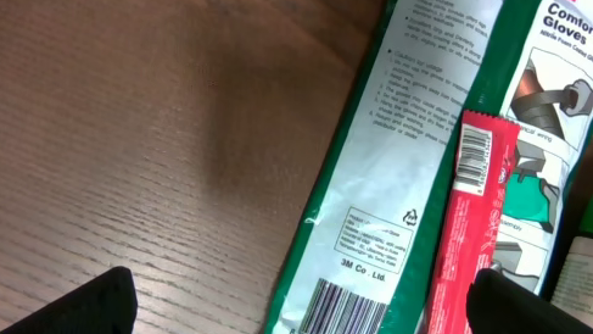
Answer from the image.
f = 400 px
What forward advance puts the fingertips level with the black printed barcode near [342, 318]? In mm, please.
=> 65 millimetres
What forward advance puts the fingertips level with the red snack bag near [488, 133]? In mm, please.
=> 109 millimetres
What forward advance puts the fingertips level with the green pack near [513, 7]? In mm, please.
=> 141 millimetres
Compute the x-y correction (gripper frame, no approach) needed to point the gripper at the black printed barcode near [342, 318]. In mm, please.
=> 22 millimetres to the right / 86 millimetres down
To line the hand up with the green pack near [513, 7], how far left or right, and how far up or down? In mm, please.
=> 110 millimetres to the right / 49 millimetres up
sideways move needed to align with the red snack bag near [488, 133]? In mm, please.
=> 95 millimetres to the right
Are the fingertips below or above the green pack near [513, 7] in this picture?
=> below
